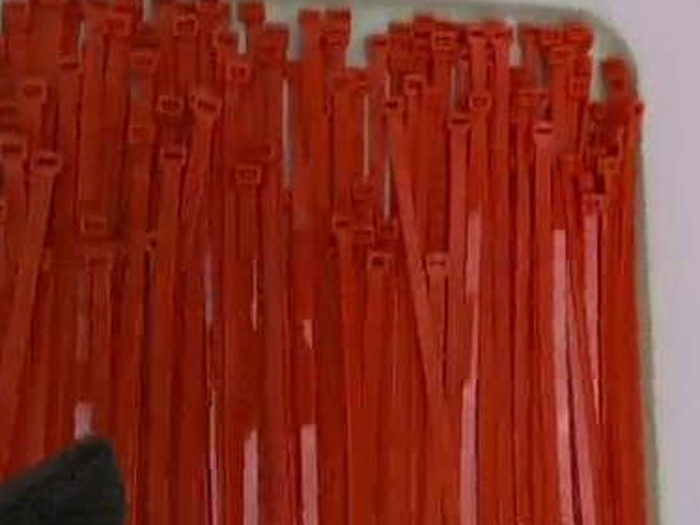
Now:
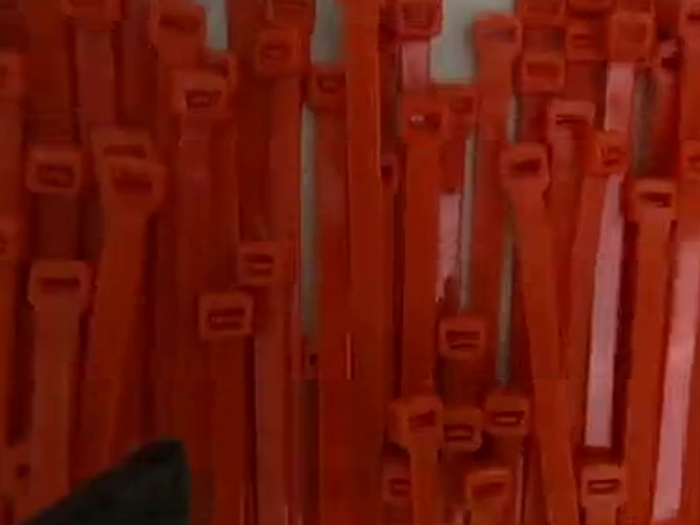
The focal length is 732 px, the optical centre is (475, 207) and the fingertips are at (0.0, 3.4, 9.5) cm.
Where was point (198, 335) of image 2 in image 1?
[235, 183]
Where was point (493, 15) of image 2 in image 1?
[376, 35]
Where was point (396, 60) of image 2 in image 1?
[328, 56]
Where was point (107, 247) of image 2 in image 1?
[194, 137]
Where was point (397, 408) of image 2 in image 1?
[331, 218]
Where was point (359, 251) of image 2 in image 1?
[312, 146]
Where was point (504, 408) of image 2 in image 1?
[386, 224]
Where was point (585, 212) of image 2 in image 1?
[423, 127]
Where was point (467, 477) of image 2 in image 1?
[368, 257]
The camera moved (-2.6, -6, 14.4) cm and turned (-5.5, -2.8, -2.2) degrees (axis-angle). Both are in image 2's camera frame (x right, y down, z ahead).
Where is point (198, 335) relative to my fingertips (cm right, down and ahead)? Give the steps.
Same point in image 1: (235, 183)
Lens distortion: small
With the camera's turn undone = (235, 183) rotated by (5.5, 2.8, 2.2) degrees = (275, 105)
Disparity in y = 105 - 335 = -230 px
Pixels from centre = 105 - 207 = -102 px
Depth = (focal length * move down - pixels from centre * move ahead) / disparity = (732 * (-6) - (-102) * 14.4) / (-230) = (-4392 - (-1468.8)) / (-230) = -2923.2 / (-230) = 12.7 cm
Right of the camera = (x - centre x) * depth / focal length = (198 - 475) * 12.7 / 732 = -4.8 cm
Down from the camera = (y - centre y) * depth / focal length = (335 - 207) * 12.7 / 732 = 2.2 cm
Offset = (right, down, depth) - fingertips = (-4.8, 2.2, 12.7) - (0.0, 3.4, 9.5) = (-4.8, -1.2, 3.2) cm
Between the fingers? no
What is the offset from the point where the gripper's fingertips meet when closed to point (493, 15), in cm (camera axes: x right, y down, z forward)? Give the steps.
Same point in image 1: (376, 35)
Lens distortion: small
With the camera's turn undone = (376, 35) rotated by (5.5, 2.8, 2.2) degrees = (418, -43)
Disparity in x = 418 - 493 = -75 px
Pixels from centre = 418 - 475 = -57 px
Depth = (focal length * move right - pixels from centre * move ahead) / disparity = (732 * (-2.6) - (-57) * 14.4) / (-75) = (-1903.2 - (-820.8)) / (-75) = -1082.4 / (-75) = 14.4 cm
Right of the camera = (x - centre x) * depth / focal length = (493 - 475) * 14.4 / 732 = 0.4 cm
Down from the camera = (y - centre y) * depth / focal length = (15 - 207) * 14.4 / 732 = -3.8 cm
Offset = (right, down, depth) - fingertips = (0.4, -3.8, 14.4) - (0.0, 3.4, 9.5) = (0.4, -7.2, 4.9) cm
Between the fingers? no
